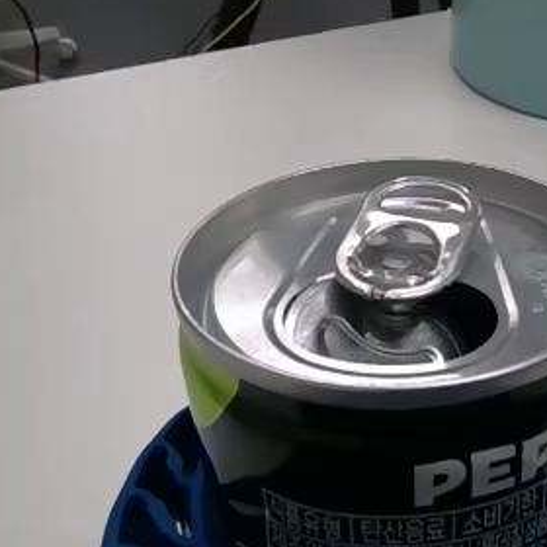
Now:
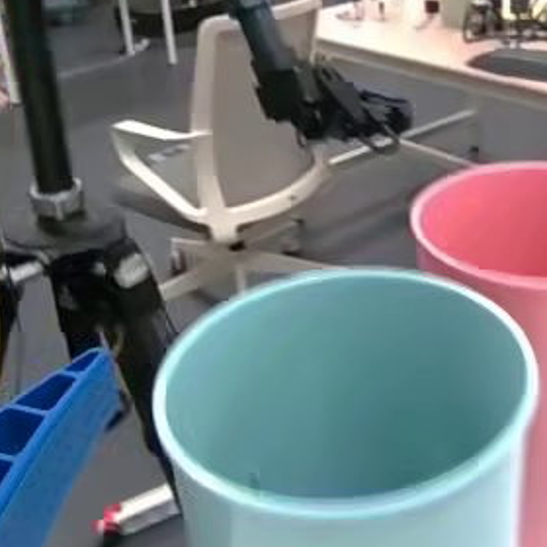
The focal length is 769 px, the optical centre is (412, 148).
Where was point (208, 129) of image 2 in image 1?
out of view
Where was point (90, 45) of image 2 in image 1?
out of view
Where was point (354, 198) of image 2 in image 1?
out of view
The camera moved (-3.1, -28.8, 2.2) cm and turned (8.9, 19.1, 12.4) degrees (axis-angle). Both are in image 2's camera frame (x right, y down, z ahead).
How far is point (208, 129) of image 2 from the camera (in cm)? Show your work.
Same point in image 1: out of view, so can't triangulate
Depth ≈ 184.8 cm
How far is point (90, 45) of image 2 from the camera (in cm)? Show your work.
Same point in image 1: out of view, so can't triangulate
Depth ≈ 549.5 cm
